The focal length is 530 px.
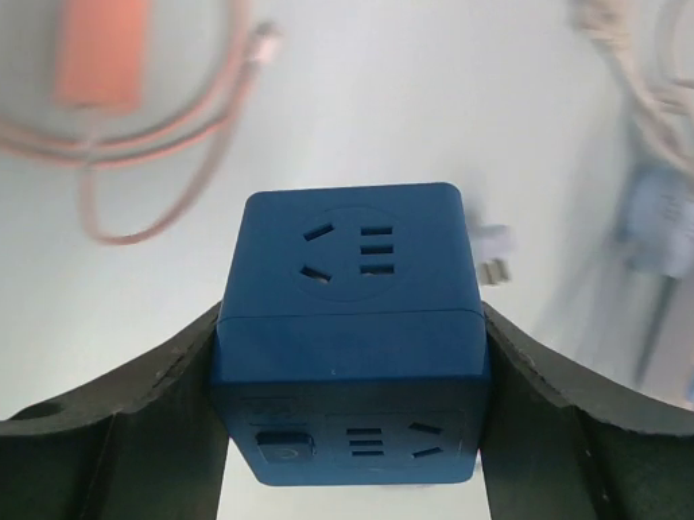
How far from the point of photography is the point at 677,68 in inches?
17.81

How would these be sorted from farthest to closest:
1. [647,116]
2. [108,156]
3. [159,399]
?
[647,116], [108,156], [159,399]

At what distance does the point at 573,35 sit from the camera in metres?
0.372

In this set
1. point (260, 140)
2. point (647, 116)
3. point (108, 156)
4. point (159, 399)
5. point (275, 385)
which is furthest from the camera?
point (647, 116)

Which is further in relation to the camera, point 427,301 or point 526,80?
point 526,80

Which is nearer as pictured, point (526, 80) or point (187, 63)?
point (187, 63)

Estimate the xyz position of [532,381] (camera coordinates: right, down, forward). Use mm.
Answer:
(31, 21, 88)

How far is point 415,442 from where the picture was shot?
4.88 inches

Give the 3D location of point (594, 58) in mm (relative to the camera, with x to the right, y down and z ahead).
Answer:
(189, -153, 389)

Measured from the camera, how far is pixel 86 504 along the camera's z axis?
64 millimetres

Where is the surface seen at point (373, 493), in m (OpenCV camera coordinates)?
(0.017, 0.149, 0.337)

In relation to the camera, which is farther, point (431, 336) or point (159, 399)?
point (431, 336)

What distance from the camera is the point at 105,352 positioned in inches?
9.31

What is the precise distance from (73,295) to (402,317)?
6.73 inches

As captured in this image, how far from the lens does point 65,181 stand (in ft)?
0.714

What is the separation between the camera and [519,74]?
0.348m

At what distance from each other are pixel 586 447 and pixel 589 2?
1.323 ft

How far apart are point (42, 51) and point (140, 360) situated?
0.167 m

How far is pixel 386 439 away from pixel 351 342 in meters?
0.029

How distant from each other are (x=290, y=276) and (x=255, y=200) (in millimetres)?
32

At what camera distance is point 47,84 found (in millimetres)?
209

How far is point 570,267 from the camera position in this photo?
16.27 inches

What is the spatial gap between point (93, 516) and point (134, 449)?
0.035 feet
